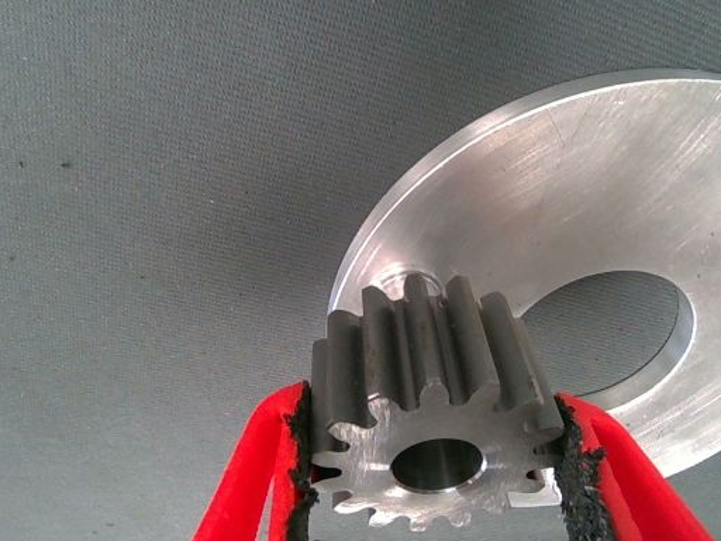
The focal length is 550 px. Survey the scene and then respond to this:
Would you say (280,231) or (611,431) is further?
(280,231)

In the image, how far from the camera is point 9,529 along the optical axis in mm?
176

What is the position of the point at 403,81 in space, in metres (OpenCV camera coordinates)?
(0.008, -0.036, 0.103)

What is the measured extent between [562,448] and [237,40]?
0.289 feet

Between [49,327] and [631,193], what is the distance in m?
0.136

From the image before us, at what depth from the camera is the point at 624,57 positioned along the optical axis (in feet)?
0.338

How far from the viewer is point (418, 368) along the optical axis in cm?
7.9

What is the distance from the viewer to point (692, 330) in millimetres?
142

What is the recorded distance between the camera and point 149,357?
13.8 cm

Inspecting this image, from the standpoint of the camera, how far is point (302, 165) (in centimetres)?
11.2

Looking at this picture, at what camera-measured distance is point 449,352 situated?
0.271 ft

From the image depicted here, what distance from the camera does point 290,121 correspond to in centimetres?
10.7

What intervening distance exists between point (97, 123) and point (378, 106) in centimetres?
5.3

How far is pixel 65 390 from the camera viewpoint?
0.143 m

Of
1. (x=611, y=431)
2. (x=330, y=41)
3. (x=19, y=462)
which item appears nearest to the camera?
(x=611, y=431)

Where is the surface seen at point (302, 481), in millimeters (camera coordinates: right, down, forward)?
(-8, 30, 77)

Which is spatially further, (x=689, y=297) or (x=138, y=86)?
(x=689, y=297)

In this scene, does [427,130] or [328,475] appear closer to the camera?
[328,475]

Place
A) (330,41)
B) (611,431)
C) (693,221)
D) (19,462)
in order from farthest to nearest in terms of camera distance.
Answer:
(19,462), (693,221), (330,41), (611,431)

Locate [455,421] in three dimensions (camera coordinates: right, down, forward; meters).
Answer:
(0.014, 0.022, 0.080)

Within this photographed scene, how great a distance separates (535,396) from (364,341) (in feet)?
0.089

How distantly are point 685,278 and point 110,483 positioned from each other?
0.559 ft

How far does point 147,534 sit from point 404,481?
132 millimetres
